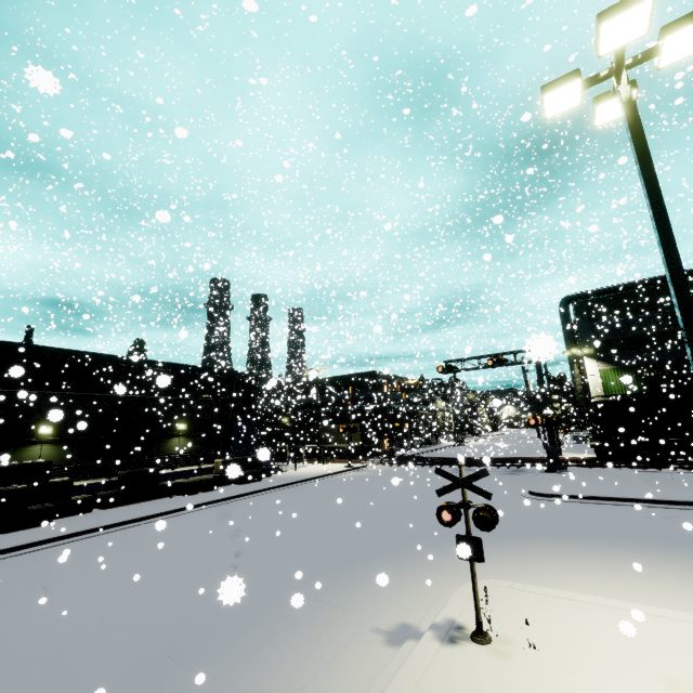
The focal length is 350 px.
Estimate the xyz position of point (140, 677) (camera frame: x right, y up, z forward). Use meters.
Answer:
(-3.54, -5.68, 5.95)

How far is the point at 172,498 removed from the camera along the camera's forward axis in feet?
69.1

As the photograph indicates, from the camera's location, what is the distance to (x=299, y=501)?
19656mm

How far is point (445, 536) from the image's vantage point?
1250cm

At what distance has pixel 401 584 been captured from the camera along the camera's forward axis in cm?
893

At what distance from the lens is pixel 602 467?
24.9 metres

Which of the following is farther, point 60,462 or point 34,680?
point 60,462

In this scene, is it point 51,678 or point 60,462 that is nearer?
point 51,678

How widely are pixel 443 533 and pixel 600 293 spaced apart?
33063mm

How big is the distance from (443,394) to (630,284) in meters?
40.7

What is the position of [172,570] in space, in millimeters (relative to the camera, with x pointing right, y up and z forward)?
(-5317, -6841, 10602)

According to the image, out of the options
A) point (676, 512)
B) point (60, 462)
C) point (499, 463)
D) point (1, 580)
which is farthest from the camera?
point (499, 463)

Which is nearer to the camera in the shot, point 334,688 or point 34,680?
point 334,688

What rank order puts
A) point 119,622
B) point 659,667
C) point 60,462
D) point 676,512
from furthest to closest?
point 60,462 → point 676,512 → point 119,622 → point 659,667

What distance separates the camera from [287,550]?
11828mm

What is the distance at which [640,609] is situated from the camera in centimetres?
673

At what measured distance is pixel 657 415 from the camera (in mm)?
26406

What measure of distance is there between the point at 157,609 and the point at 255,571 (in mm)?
2685

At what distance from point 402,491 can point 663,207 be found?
1940 cm

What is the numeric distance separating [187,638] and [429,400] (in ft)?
184

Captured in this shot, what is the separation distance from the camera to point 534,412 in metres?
25.2

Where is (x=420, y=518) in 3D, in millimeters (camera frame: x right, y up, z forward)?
(3226, -7465, 15070)

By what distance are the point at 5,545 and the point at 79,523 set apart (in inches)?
117
